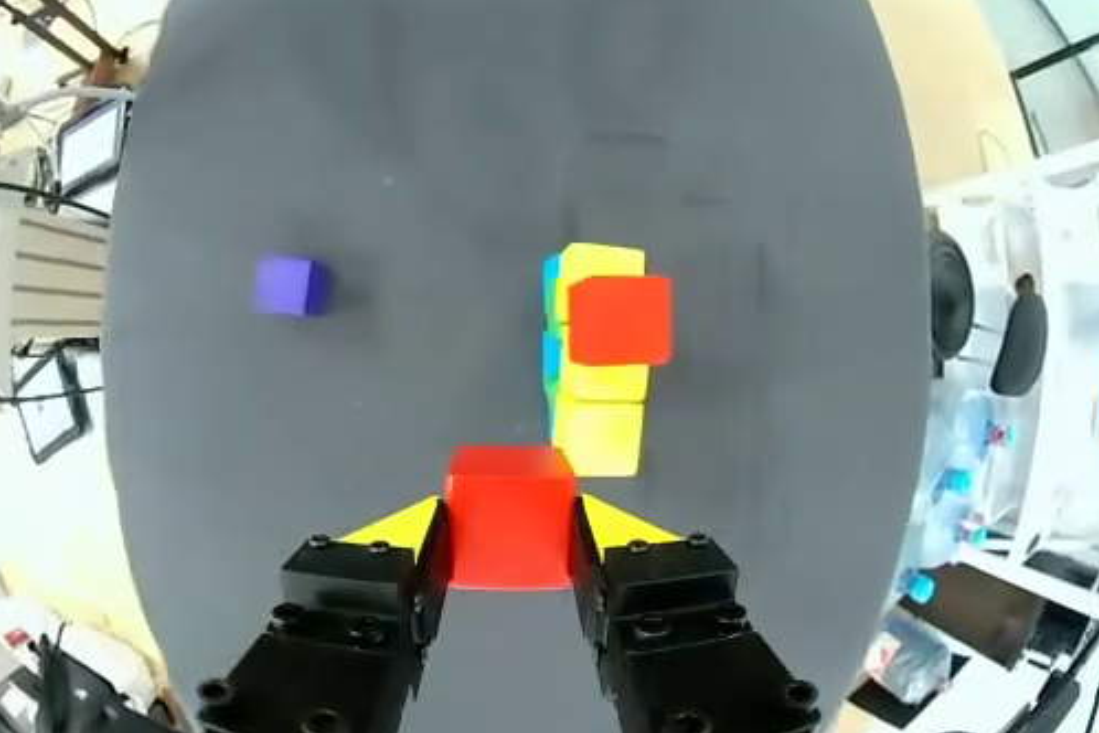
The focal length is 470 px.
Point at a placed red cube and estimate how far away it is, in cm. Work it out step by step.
Pixel: (621, 319)
Edge pixels: (568, 321), (674, 321)
Apparent size = 674 - 568 = 106 px
True size ≈ 3.6 cm
Distance = focal length · true size / apparent size = 470 · 3.6 / 106 = 16.0 cm
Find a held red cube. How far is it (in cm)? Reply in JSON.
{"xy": [508, 493], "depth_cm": 10.1}
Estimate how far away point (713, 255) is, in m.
0.279
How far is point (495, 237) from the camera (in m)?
0.264
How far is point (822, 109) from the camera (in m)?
0.291
